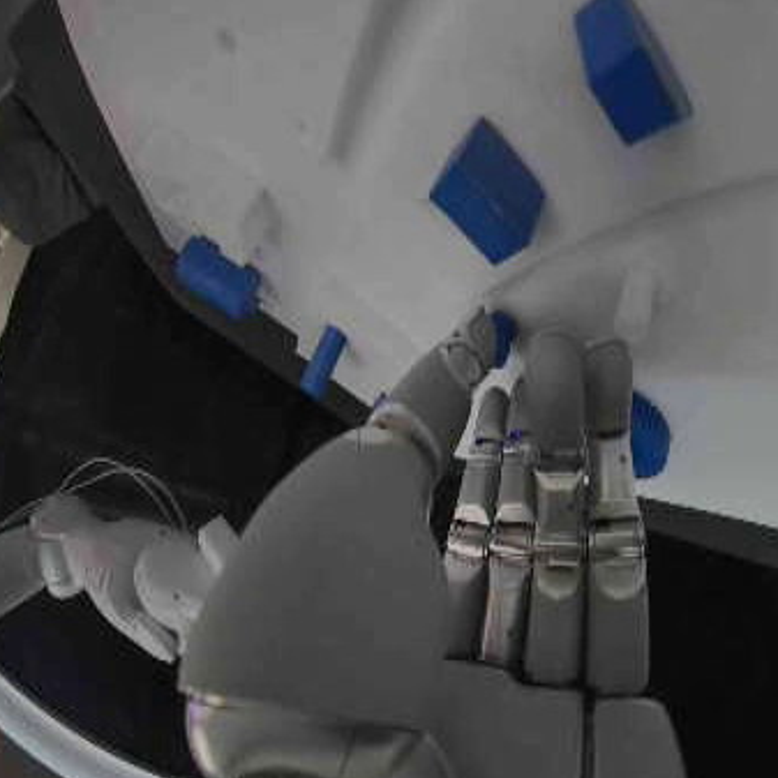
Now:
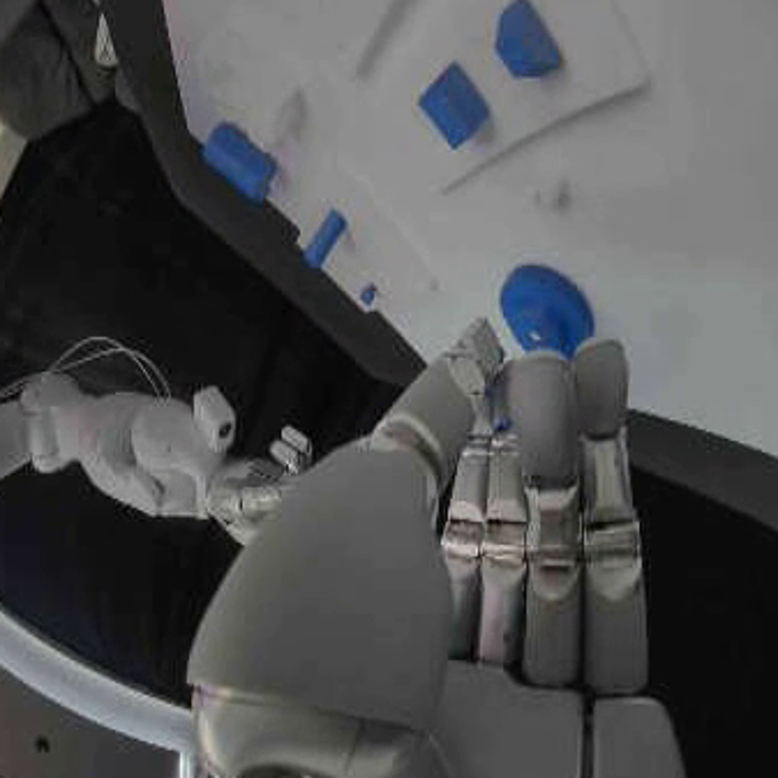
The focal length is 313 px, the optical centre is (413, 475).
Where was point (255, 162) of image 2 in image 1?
[234, 277]
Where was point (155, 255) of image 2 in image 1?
[163, 359]
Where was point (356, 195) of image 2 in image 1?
[357, 309]
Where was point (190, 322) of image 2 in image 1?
[203, 423]
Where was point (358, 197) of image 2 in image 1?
[360, 311]
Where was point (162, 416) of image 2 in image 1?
[167, 559]
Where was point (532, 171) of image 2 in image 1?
[610, 275]
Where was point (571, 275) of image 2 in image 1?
[649, 395]
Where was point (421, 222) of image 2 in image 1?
[443, 337]
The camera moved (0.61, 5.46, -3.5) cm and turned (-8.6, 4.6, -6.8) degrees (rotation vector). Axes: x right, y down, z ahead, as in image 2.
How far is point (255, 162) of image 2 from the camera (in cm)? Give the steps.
In image 1: (234, 277)
Lens distortion: too large to triangulate
Depth by eye ≈ 19.0 cm
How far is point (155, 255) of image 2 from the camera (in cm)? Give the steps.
In image 1: (163, 359)
Lens distortion: too large to triangulate
Depth by eye ≈ 67.3 cm
